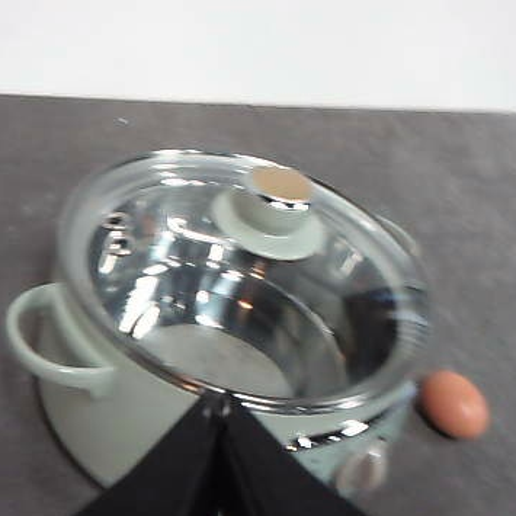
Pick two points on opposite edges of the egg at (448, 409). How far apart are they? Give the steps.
Actual size ≈ 4.9 cm
Edge pixels: (430, 428), (475, 383)
Size in the image = sqrt((475 - 430)^2 + (428 - 383)^2) = 64 px
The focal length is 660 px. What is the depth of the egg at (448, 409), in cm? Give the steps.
Distance from the camera = focal length * actual size / size in the image = 660 * 4.9 / 64 = 50.5 cm
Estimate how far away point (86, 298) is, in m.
0.35
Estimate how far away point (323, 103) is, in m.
0.98
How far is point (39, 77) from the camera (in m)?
0.79
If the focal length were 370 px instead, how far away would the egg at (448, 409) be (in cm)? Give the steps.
Distance from the camera = focal length * actual size / size in the image = 370 * 4.9 / 64 = 28.3 cm
